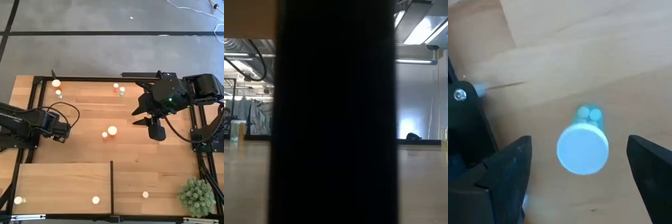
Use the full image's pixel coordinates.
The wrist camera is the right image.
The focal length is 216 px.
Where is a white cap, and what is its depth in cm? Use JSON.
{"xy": [583, 147], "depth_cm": 10.9}
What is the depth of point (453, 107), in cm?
15.9
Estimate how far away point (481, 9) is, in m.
0.16
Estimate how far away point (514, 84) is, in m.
0.17
